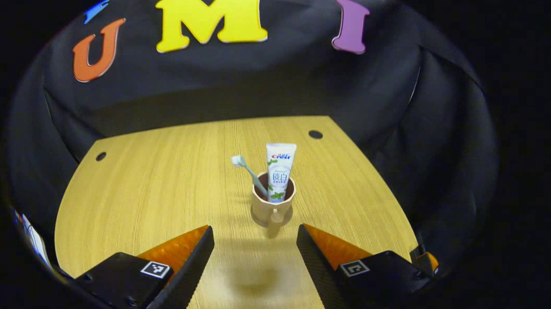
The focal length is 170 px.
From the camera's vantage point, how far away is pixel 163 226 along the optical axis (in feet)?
0.810

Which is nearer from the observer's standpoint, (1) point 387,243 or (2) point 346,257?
(2) point 346,257

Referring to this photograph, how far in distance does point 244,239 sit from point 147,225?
202 millimetres

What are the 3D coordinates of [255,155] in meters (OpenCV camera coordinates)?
(-0.053, 0.001, 0.437)

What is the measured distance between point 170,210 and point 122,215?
0.127 meters

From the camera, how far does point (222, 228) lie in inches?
11.02

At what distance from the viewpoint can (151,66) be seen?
0.832 feet

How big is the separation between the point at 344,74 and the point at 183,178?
1.813 ft

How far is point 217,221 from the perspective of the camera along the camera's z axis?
0.953ft

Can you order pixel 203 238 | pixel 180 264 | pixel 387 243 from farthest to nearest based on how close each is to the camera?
pixel 387 243, pixel 203 238, pixel 180 264

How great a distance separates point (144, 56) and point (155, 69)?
0.170 feet

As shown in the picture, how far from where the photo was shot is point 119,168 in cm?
34.1

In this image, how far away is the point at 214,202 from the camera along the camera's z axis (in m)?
0.330

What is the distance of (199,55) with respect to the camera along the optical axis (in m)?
0.285

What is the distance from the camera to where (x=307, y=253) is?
108 mm

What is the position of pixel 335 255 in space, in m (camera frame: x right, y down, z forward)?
(0.041, 0.071, 0.083)

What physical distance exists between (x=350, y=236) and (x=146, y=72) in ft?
2.054

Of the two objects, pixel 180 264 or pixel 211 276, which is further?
pixel 211 276

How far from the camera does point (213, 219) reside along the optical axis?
0.959 ft

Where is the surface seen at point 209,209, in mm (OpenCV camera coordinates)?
(-135, 130, 312)

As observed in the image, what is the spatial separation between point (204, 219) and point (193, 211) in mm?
34

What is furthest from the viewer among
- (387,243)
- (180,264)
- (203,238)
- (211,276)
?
(387,243)

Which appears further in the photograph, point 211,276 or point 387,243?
point 387,243
